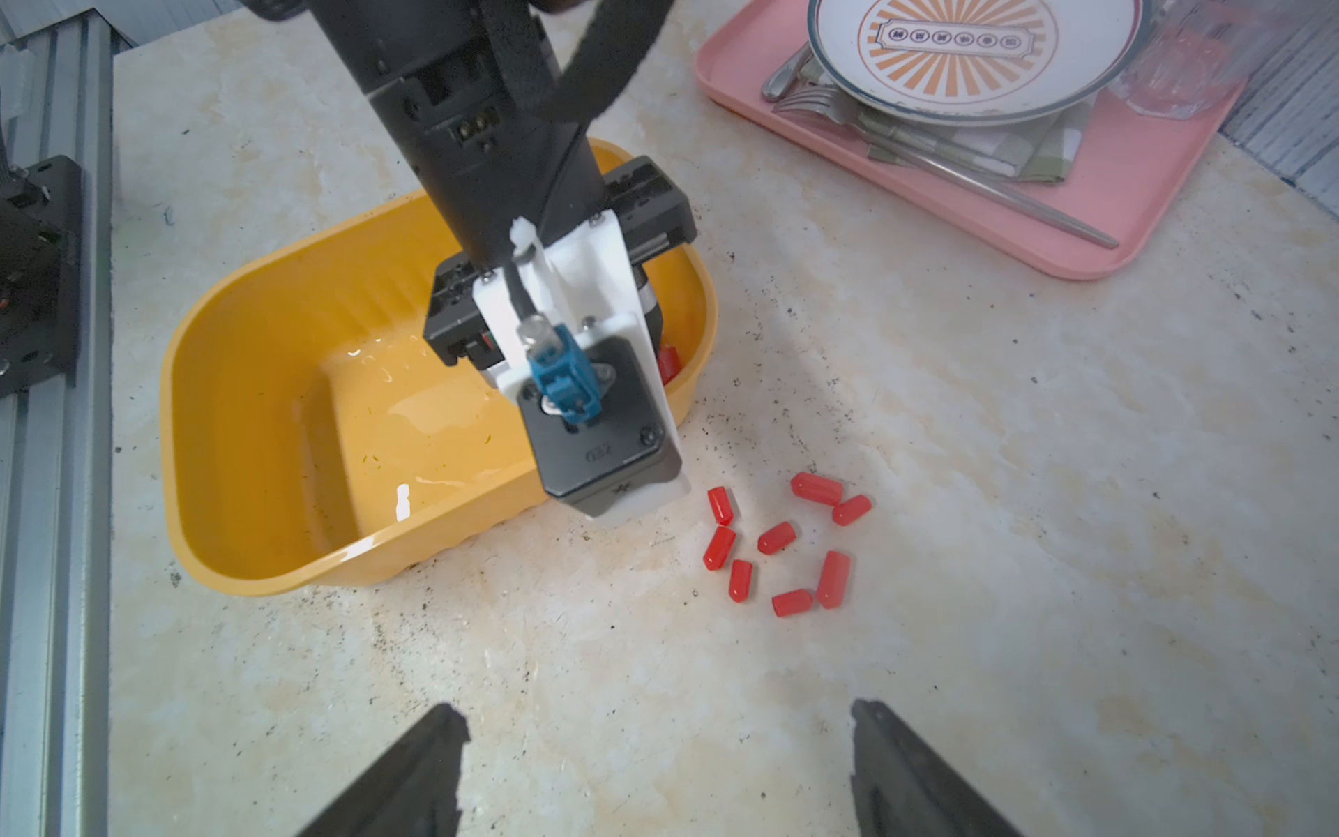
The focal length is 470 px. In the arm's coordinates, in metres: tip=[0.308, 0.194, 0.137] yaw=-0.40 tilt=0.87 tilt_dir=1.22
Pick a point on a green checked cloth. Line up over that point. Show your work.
Green checked cloth: pixel (1029, 149)
Going straight down, the gripper lands at: (682, 678)
Error right in the image: about 0.210 m
Error up in the image: about 0.268 m
Image right, in the arm's axes = (cos(yaw), sin(yaw)) = (cos(-0.40), sin(-0.40)) = (0.921, -0.389)
Image up, in the arm's axes = (-sin(yaw), cos(yaw)) = (0.389, 0.921)
Move = error right * image right + error up * image up = 0.210 * (0.921, -0.389) + 0.268 * (0.389, 0.921) = (0.298, 0.165) m
New position = tip + move = (0.308, 0.194) + (0.298, 0.165) = (0.606, 0.359) m
Length of the move = sqrt(0.298^2 + 0.165^2) = 0.341 m
Lined up before moving (within 0.02 m)? 0.341 >= 0.02, so no
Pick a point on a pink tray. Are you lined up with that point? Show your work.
Pink tray: pixel (1137, 155)
Going straight down, the gripper lands at: (682, 678)
Error right in the image: about 0.283 m
Error up in the image: about 0.275 m
Image right, in the arm's axes = (cos(yaw), sin(yaw)) = (cos(-0.40), sin(-0.40)) = (0.921, -0.389)
Image up, in the arm's axes = (-sin(yaw), cos(yaw)) = (0.389, 0.921)
Move = error right * image right + error up * image up = 0.283 * (0.921, -0.389) + 0.275 * (0.389, 0.921) = (0.368, 0.143) m
New position = tip + move = (0.308, 0.194) + (0.368, 0.143) = (0.676, 0.337) m
Length of the move = sqrt(0.368^2 + 0.143^2) = 0.395 m
Lined up (within 0.02 m)? 0.395 >= 0.02, so no
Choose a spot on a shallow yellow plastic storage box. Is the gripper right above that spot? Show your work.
Shallow yellow plastic storage box: pixel (346, 455)
Going straight down, the gripper lands at: (682, 678)
Error right in the image: about -0.189 m
Error up in the image: about 0.105 m
Image right, in the arm's axes = (cos(yaw), sin(yaw)) = (cos(-0.40), sin(-0.40)) = (0.921, -0.389)
Image up, in the arm's axes = (-sin(yaw), cos(yaw)) = (0.389, 0.921)
Move = error right * image right + error up * image up = -0.189 * (0.921, -0.389) + 0.105 * (0.389, 0.921) = (-0.133, 0.170) m
New position = tip + move = (0.308, 0.194) + (-0.133, 0.170) = (0.175, 0.364) m
Length of the move = sqrt((-0.133)^2 + 0.170^2) = 0.216 m
Lined up (within 0.02 m)? 0.216 >= 0.02, so no
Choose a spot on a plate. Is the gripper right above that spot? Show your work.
Plate: pixel (950, 62)
Going straight down, the gripper lands at: (682, 678)
Error right in the image: about 0.179 m
Error up in the image: about 0.341 m
Image right, in the arm's axes = (cos(yaw), sin(yaw)) = (cos(-0.40), sin(-0.40)) = (0.921, -0.389)
Image up, in the arm's axes = (-sin(yaw), cos(yaw)) = (0.389, 0.921)
Move = error right * image right + error up * image up = 0.179 * (0.921, -0.389) + 0.341 * (0.389, 0.921) = (0.298, 0.244) m
New position = tip + move = (0.308, 0.194) + (0.298, 0.244) = (0.606, 0.438) m
Length of the move = sqrt(0.298^2 + 0.244^2) = 0.385 m
Lined up (within 0.02 m)? 0.385 >= 0.02, so no
